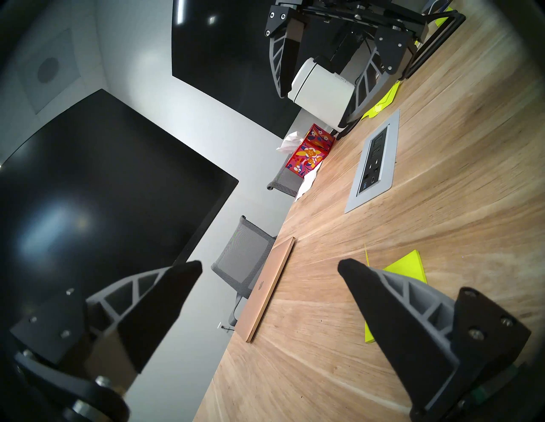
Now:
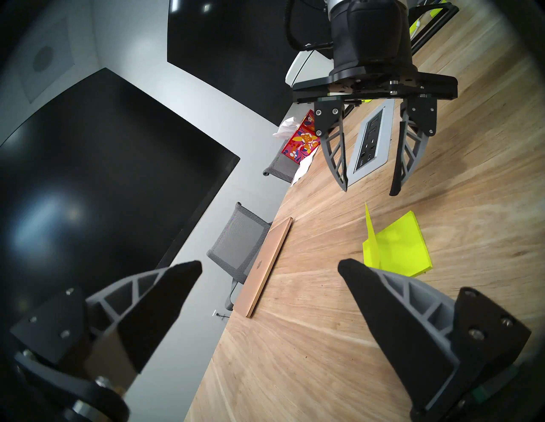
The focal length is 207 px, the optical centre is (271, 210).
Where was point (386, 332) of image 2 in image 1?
on the gripper
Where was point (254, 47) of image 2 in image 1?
[258, 60]
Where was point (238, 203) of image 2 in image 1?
[242, 217]
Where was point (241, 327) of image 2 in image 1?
[241, 351]
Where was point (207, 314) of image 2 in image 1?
[211, 326]
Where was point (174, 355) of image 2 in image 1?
[178, 367]
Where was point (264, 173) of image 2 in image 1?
[268, 187]
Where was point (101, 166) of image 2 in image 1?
[95, 194]
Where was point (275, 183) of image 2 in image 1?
[281, 194]
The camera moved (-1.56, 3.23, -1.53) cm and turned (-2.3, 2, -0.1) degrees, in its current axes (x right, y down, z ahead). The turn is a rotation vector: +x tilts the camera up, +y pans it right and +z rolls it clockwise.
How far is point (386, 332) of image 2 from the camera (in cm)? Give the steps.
Match in image 1: it moves with the camera, so can't triangulate
Depth ≈ 7.2 cm
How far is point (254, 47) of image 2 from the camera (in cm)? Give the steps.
Match in image 1: (258, 60)
Lens distortion: too large to triangulate
Depth ≈ 110.4 cm
